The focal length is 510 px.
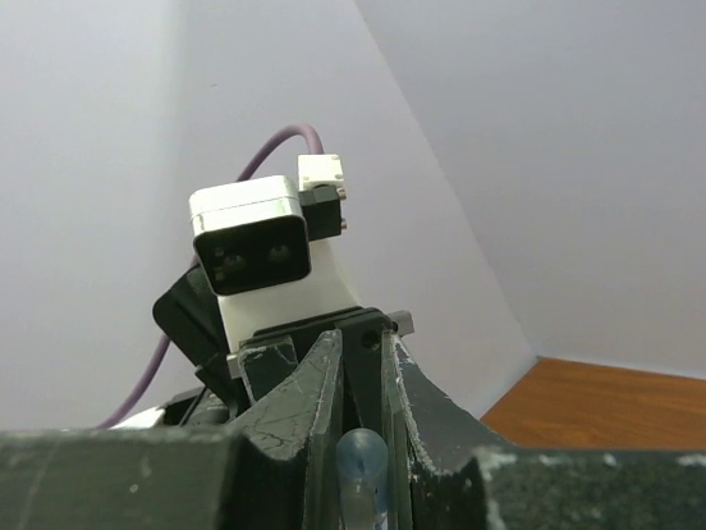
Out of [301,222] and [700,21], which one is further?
[700,21]

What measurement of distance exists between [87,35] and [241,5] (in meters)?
0.214

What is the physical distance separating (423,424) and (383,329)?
10.9 centimetres

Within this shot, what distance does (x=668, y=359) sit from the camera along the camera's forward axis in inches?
28.79

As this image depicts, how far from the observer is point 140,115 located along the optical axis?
680 mm

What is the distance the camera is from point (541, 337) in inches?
37.01

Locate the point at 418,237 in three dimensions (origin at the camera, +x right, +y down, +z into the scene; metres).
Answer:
(0.114, -0.047, 0.870)

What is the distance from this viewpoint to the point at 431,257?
0.880m

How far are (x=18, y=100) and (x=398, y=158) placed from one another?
53.5cm

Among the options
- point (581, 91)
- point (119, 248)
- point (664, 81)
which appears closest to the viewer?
point (664, 81)

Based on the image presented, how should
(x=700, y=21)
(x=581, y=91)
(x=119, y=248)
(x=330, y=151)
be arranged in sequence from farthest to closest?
(x=330, y=151), (x=119, y=248), (x=581, y=91), (x=700, y=21)

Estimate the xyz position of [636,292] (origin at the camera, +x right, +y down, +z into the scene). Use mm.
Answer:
(412, 40, 714)

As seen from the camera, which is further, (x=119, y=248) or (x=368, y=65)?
(x=368, y=65)

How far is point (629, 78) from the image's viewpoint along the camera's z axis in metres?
0.555

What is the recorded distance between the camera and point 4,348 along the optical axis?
0.606 metres

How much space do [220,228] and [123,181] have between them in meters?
0.561

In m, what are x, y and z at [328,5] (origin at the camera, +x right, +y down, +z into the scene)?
(-0.039, -0.407, 0.805)

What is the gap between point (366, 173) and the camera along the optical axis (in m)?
0.829

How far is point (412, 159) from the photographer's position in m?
0.866

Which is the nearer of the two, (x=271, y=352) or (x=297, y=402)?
(x=297, y=402)

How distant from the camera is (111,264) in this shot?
65.9 cm

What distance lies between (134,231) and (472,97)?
515 millimetres
